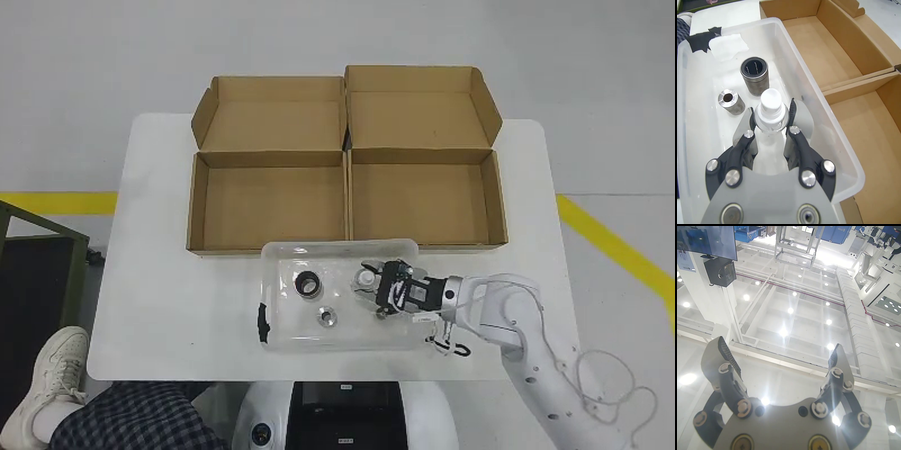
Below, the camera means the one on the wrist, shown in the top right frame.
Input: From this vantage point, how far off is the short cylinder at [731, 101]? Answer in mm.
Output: 183 mm
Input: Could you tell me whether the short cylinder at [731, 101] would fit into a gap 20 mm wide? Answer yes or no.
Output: No
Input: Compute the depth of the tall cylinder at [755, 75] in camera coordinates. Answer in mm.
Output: 178 mm
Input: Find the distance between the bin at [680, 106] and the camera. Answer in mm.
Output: 137 mm
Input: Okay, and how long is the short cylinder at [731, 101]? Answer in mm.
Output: 58 mm
